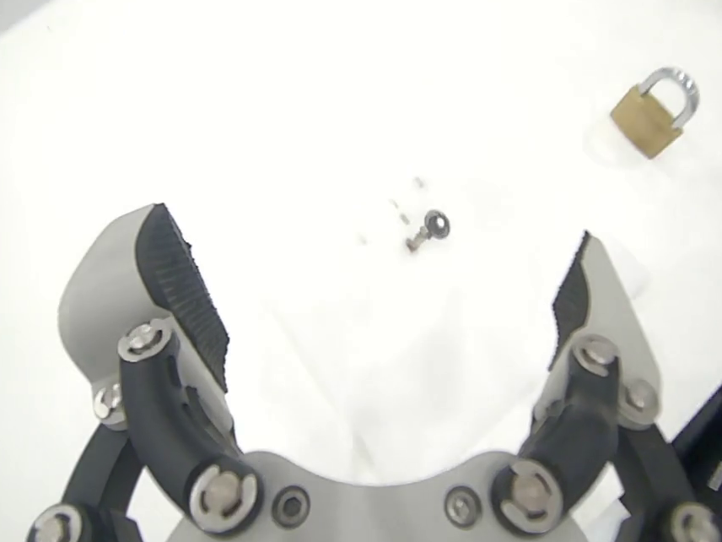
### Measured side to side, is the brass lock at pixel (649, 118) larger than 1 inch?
yep

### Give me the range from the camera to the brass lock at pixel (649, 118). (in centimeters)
26.7 centimeters

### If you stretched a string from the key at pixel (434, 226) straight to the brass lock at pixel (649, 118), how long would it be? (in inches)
6.4 inches

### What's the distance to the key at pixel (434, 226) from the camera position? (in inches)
10.7 inches

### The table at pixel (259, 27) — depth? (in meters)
0.341 meters

